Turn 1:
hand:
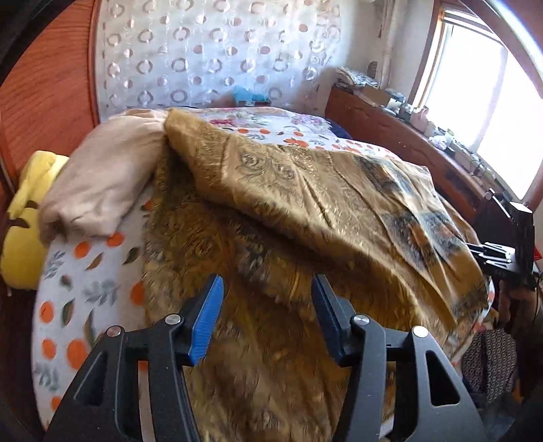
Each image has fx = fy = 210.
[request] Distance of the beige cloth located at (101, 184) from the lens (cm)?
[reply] 14.7
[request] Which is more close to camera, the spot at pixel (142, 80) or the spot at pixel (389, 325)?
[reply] spot at pixel (389, 325)
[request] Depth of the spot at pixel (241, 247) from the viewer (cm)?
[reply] 15.7
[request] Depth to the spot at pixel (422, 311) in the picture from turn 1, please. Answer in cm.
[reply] 14.9
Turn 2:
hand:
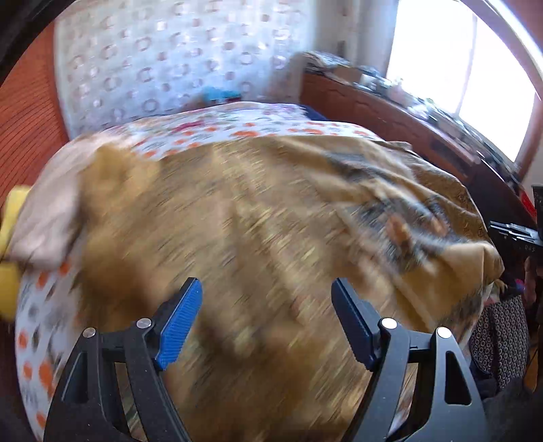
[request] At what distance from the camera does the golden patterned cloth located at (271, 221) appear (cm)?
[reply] 19.1
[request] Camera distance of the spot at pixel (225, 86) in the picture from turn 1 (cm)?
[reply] 154.3
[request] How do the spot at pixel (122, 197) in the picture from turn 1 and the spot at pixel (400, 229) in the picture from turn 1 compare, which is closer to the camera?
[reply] spot at pixel (122, 197) in the picture from turn 1
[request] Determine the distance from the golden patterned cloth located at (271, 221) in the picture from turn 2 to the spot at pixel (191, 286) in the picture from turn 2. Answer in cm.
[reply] 10.6
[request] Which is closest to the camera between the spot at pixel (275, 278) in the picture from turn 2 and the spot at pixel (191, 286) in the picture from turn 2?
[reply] spot at pixel (191, 286) in the picture from turn 2
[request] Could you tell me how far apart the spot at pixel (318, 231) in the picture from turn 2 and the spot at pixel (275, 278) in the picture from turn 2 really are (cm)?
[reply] 6.6
